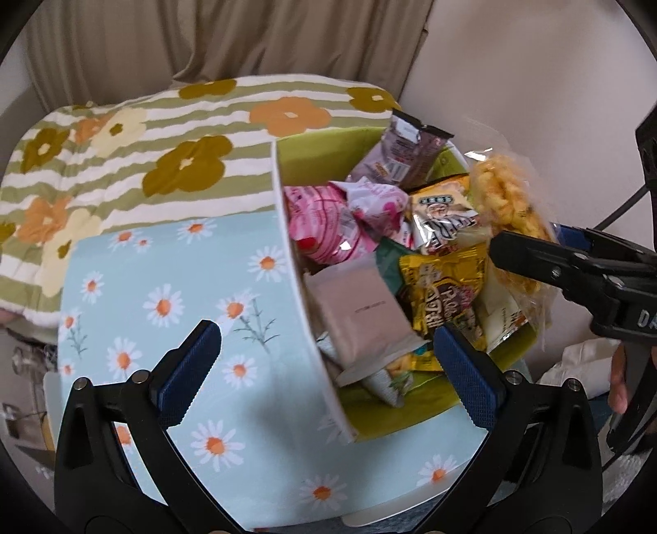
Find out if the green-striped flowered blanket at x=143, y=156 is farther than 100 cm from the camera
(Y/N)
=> N.
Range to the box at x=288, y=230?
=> Approximately 22.0 cm.
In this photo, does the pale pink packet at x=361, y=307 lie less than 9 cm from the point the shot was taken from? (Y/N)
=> N.
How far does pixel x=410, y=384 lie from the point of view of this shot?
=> Approximately 21.5 cm.
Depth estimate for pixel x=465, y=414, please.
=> Approximately 26.2 cm.
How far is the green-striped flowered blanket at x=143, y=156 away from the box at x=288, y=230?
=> Approximately 77.3 cm.
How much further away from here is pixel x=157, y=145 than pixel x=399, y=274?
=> Approximately 42.1 cm.
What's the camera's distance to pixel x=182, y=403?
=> Approximately 7.3 cm.
